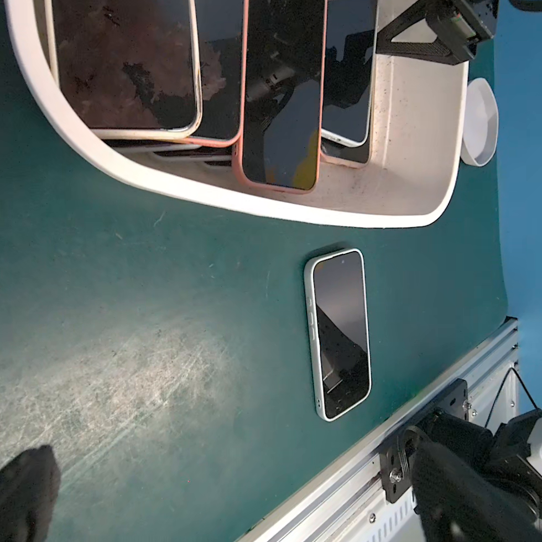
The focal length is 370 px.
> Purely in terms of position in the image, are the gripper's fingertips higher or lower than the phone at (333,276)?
lower
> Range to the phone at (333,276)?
about 348 mm
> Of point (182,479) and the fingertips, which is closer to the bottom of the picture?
point (182,479)
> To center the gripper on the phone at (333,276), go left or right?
right
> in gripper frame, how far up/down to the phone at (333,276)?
down: 98 mm
